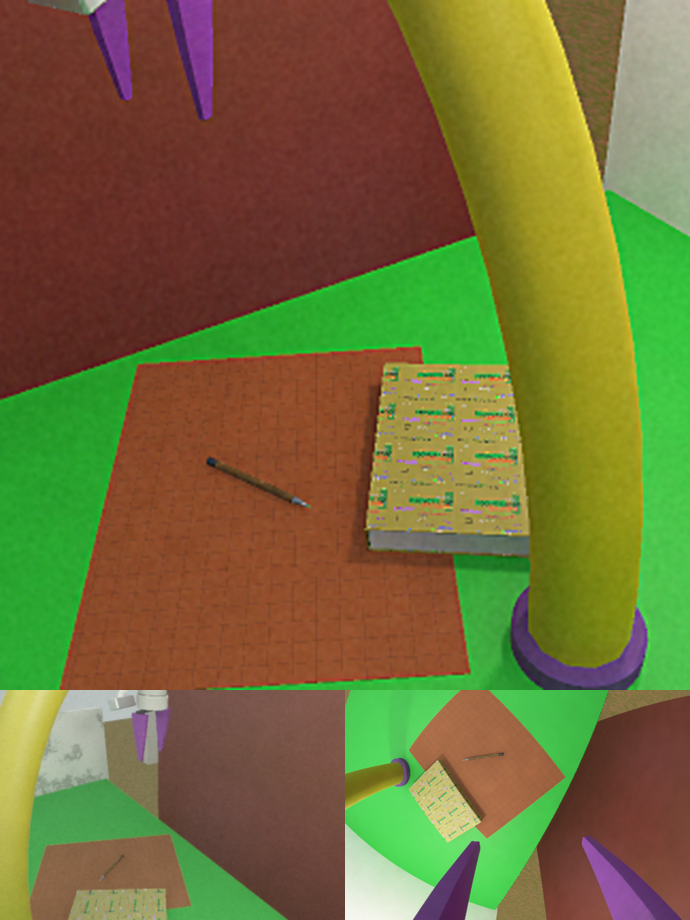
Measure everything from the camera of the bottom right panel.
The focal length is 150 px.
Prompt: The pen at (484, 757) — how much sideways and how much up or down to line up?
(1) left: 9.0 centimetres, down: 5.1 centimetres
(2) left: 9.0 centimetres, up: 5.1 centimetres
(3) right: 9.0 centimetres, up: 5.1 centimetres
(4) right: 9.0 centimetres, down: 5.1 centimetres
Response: (2) left: 9.0 centimetres, up: 5.1 centimetres

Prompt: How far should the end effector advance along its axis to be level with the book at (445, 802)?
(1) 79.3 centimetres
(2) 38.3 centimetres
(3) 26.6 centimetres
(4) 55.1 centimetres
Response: (3) 26.6 centimetres

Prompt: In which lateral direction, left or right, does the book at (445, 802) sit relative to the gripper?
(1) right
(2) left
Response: (2) left

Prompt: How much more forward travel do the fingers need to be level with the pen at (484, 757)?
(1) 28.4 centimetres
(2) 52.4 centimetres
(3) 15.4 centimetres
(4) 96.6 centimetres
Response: (1) 28.4 centimetres

